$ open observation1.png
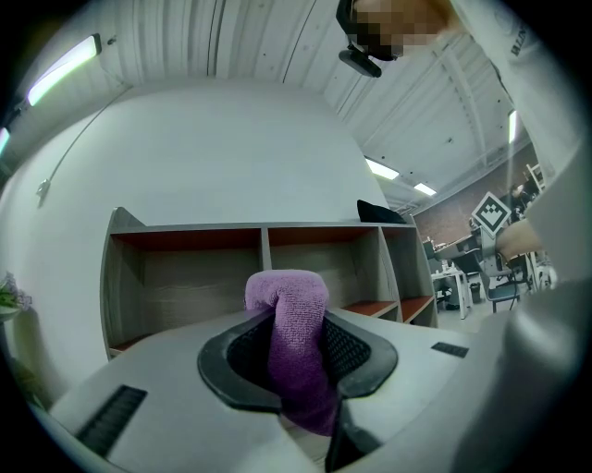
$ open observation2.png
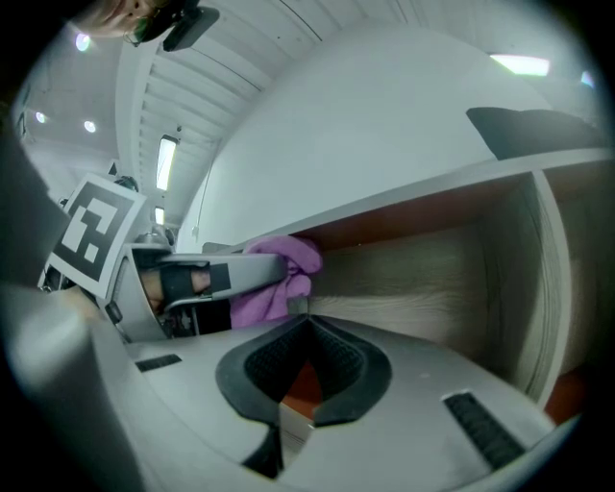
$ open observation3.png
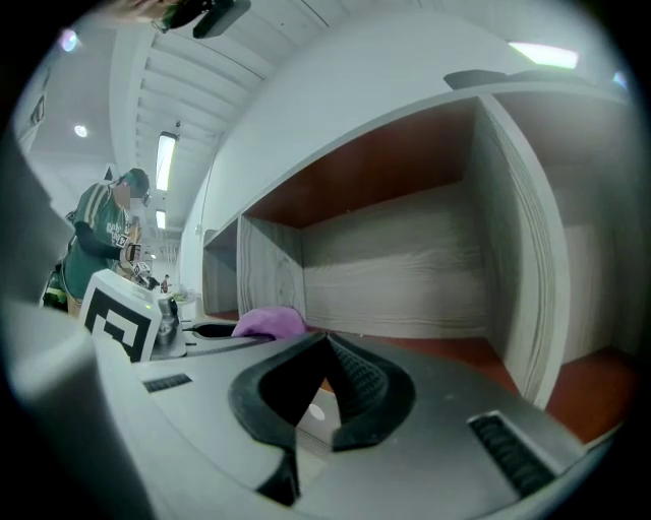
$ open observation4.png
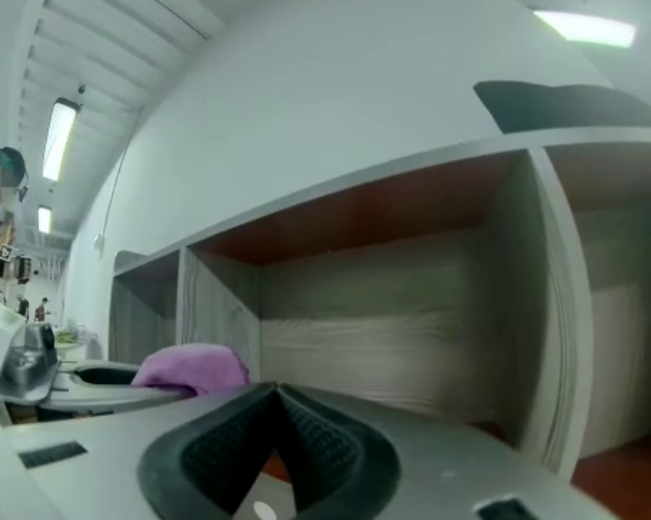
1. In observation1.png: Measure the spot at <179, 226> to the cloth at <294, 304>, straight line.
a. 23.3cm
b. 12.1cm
a.
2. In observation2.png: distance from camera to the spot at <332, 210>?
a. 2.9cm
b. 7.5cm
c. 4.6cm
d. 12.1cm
d.
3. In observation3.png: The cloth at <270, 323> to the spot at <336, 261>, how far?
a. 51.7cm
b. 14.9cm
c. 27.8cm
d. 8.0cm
b.
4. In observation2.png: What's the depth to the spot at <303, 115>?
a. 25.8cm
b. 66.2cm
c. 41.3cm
c.
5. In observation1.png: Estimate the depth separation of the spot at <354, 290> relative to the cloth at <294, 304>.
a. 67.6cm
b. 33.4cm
b.
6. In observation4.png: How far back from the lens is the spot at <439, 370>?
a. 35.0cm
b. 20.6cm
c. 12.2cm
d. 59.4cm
b.
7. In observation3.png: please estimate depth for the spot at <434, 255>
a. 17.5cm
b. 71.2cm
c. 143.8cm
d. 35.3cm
a.
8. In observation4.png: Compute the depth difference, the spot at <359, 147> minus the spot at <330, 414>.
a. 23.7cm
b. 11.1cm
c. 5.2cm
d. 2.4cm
a.
